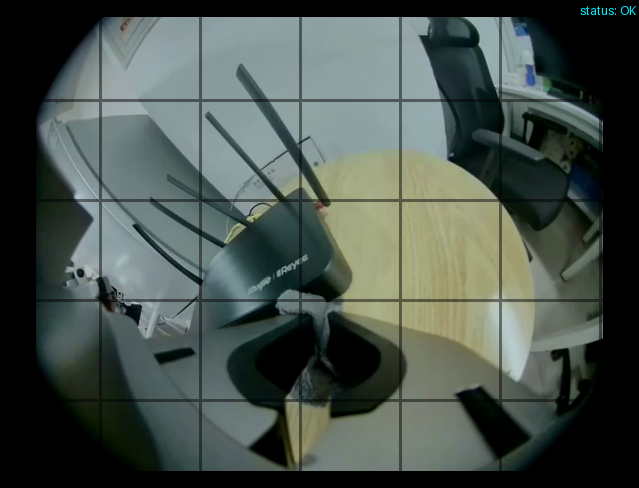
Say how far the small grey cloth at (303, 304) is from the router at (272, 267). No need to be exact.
~51 mm
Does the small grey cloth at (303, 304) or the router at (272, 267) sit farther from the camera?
the router
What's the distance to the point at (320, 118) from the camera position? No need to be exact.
~336 mm
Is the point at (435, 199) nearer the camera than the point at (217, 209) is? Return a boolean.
true
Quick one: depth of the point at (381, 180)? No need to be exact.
~191 mm
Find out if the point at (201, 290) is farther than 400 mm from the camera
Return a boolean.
false
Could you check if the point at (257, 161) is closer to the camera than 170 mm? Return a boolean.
false
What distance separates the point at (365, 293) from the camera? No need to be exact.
~115 mm
